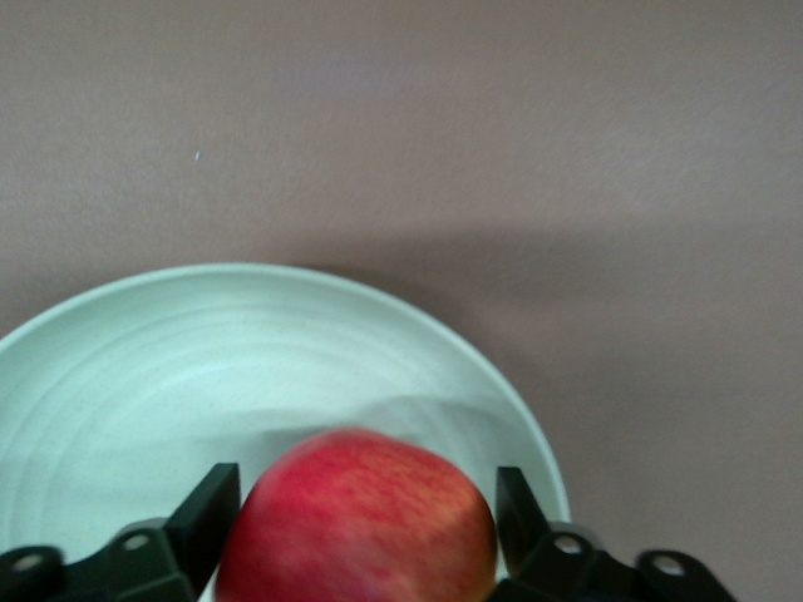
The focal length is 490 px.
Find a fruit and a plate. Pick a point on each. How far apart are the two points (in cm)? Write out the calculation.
Fruit: pixel (364, 521), depth: about 11.3 cm
Plate: pixel (188, 364), depth: about 17.3 cm
Offset across the image: about 7.4 cm
Depth offset = 17.3 - 11.3 = 6.0 cm
Total distance = sqrt(offset across the image^2 + depth offset^2) = sqrt(7.4^2 + 6.0^2) = 9.5 cm
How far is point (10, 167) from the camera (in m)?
0.162
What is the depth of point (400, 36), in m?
0.168
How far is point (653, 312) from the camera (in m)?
0.193
